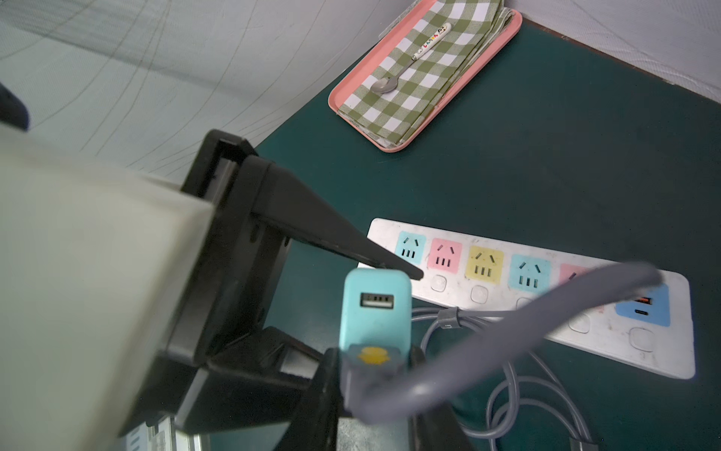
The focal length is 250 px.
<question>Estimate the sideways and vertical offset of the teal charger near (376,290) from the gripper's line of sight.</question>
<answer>2 millimetres right, then 25 millimetres up</answer>
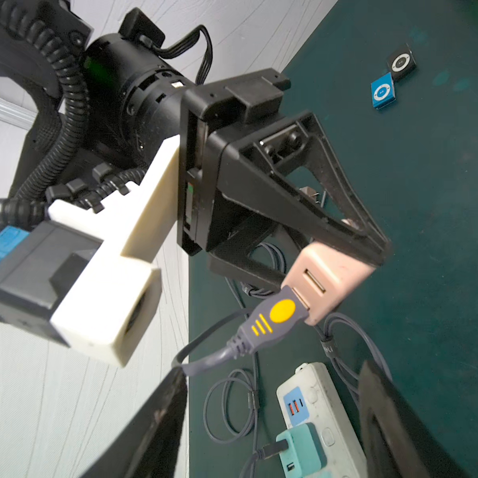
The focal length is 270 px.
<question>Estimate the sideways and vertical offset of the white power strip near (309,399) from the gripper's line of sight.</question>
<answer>59 millimetres right, then 234 millimetres down</answer>
